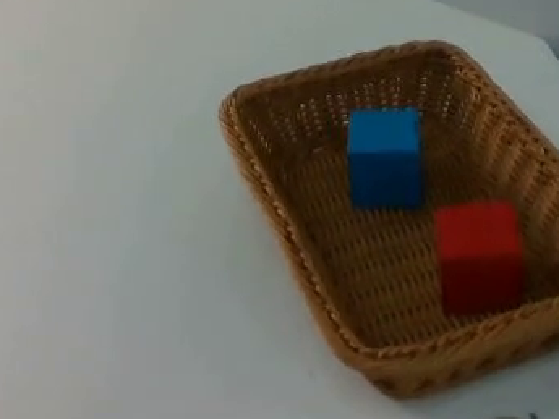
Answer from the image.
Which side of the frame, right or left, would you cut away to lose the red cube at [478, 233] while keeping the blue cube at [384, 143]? Right.
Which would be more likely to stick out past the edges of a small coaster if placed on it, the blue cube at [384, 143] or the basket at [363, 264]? The basket.
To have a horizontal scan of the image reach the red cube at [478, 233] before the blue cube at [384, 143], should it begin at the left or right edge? Right.
